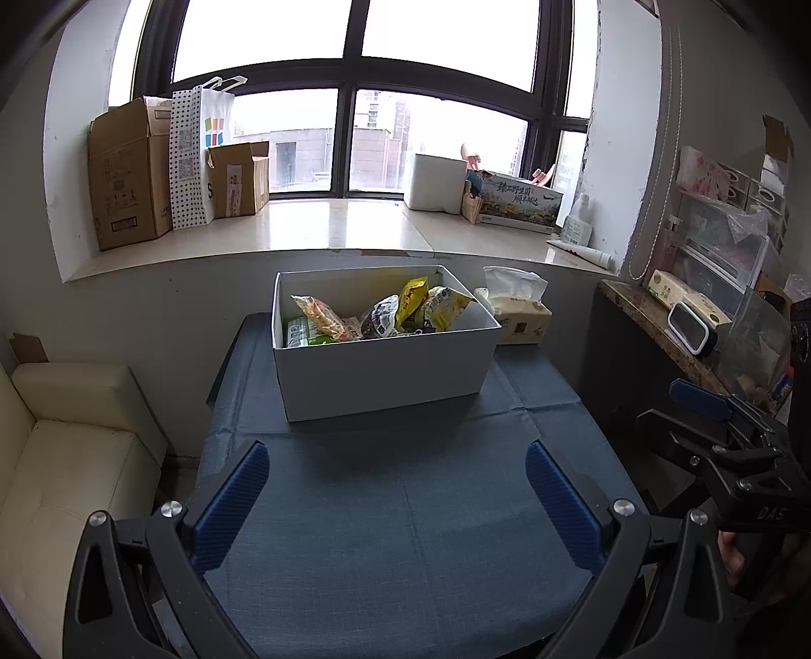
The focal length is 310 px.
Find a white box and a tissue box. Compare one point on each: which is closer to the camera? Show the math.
White box: at (356, 376), depth ≈ 37.0 cm
Tissue box: at (522, 319), depth ≈ 54.5 cm
Depths: 37.0 < 54.5
Answer: white box
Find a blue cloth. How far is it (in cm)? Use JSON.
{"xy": [401, 532], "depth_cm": 28.7}
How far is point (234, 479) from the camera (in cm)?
8.3
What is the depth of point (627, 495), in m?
0.32
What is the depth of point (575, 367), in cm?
87.9
